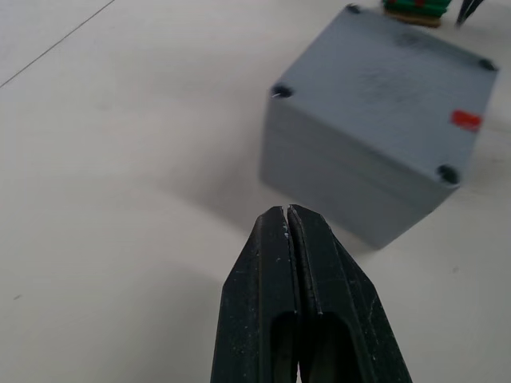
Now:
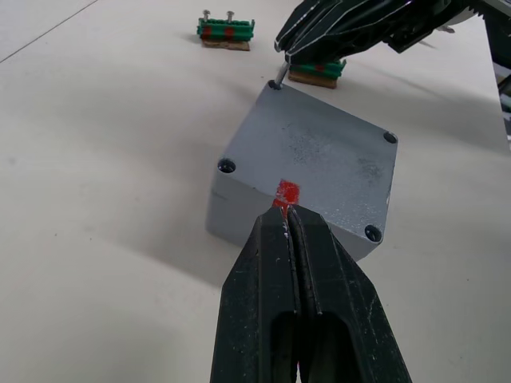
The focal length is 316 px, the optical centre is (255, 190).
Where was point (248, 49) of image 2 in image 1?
out of view
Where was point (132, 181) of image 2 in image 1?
[229, 118]
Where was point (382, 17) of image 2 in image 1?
out of view
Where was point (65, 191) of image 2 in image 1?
[165, 127]
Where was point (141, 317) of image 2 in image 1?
hidden
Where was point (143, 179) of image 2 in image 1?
[240, 117]
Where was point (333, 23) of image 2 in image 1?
out of view
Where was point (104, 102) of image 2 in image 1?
[196, 43]
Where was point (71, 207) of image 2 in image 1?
[172, 143]
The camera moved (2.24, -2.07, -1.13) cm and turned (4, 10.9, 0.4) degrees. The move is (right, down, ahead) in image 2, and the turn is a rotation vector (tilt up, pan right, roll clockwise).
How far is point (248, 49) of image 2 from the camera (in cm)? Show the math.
Same point in image 1: out of view, so can't triangulate
Depth by eye ≈ 26.5 cm
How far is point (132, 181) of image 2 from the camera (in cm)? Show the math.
Same point in image 1: (229, 118)
Lens distortion: small
Without the rotation = (229, 118) rotated by (-4, -10.9, -0.4) degrees = (167, 139)
Disparity in y = 139 - 181 = -42 px
Pixels from centre = 139 - 190 = -51 px
Depth = (focal length * move down - pixels from centre * move ahead) / disparity = (316 * (-2.07) - (-51) * (-1.13)) / (-42) = (-654.12 - 57.63) / (-42) = -711.75 / (-42) = 16.9 cm
